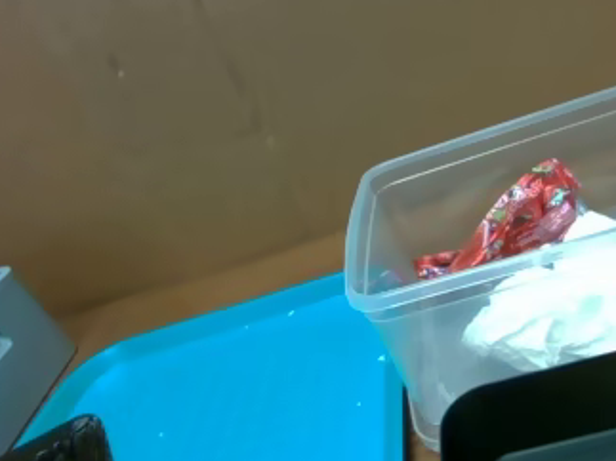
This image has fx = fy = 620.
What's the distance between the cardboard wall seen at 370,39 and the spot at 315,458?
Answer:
approximately 36.1 cm
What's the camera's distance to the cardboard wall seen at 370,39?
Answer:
approximately 55.2 cm
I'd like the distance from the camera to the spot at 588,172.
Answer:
approximately 42.6 cm
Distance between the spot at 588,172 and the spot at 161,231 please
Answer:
approximately 43.3 cm
